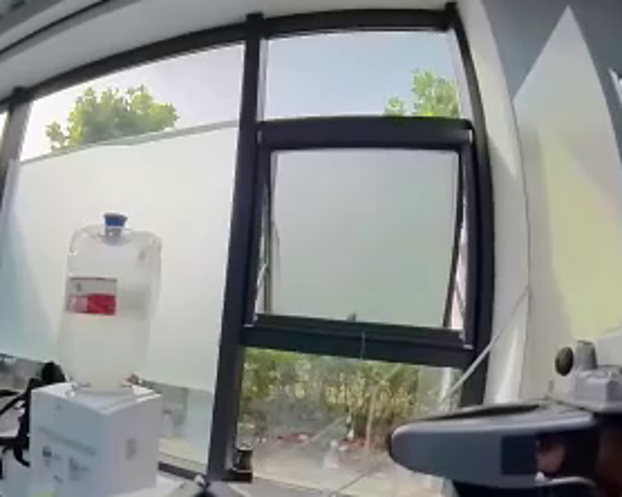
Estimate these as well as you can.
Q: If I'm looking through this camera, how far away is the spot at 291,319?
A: Approx. 51.0in.
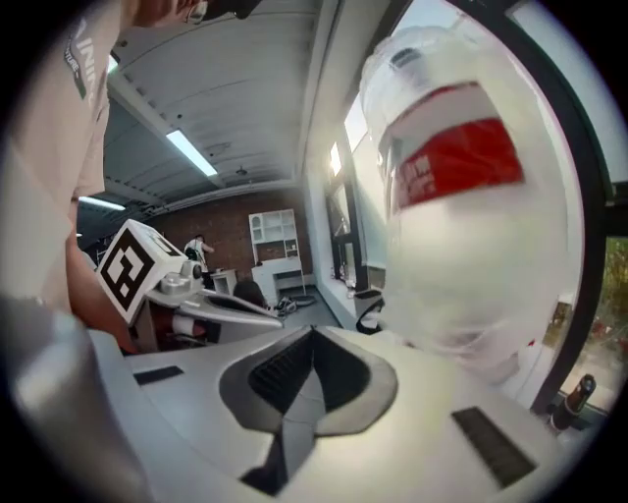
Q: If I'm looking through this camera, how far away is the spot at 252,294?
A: Approx. 37.9in.
